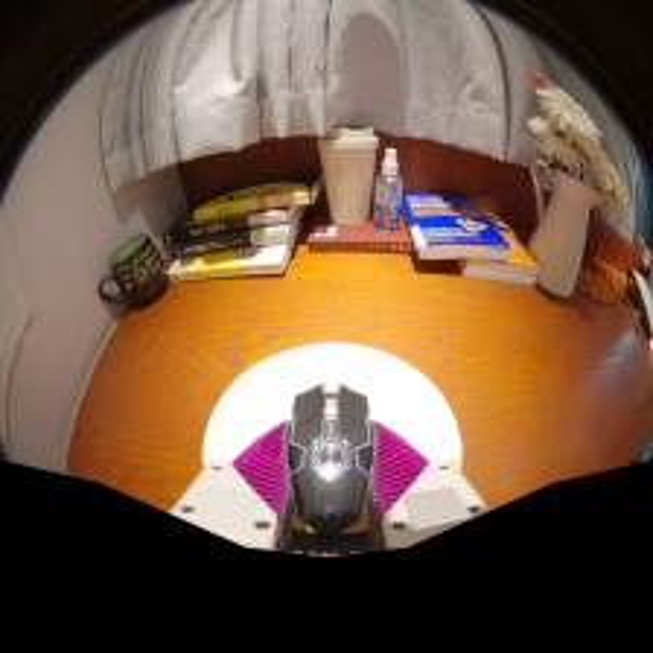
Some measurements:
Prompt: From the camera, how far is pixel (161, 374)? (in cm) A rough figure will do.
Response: 26 centimeters

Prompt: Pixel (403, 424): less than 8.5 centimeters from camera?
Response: no

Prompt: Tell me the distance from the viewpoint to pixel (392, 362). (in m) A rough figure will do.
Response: 0.25 meters

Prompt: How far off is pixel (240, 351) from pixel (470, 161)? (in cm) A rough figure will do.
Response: 54 centimeters

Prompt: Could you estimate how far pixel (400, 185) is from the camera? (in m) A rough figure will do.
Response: 0.32 meters

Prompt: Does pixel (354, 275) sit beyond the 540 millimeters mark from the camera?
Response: no

